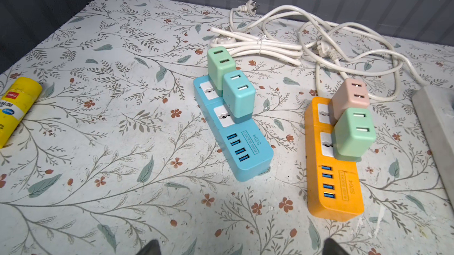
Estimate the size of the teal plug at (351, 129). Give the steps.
Actual span ≈ 5.2 cm
Endpoints: (348, 108), (357, 157)
Apparent span = √((357 − 348)² + (157 − 108)²) = 50 px
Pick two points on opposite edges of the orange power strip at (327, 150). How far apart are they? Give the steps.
Actual span ≈ 16.0 cm
Endpoints: (320, 97), (337, 220)
Apparent span = √((337 − 320)² + (220 − 97)²) = 124 px
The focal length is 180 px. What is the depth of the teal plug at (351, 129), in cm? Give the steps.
Distance from the camera = focal length × actual span / apparent span = 180 × 5.2 / 50 = 18.7 cm
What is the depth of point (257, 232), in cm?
20.2
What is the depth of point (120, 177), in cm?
22.1
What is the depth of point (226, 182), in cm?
22.9
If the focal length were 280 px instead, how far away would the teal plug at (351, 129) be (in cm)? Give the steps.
Distance from the camera = focal length × actual span / apparent span = 280 × 5.2 / 50 = 29.1 cm
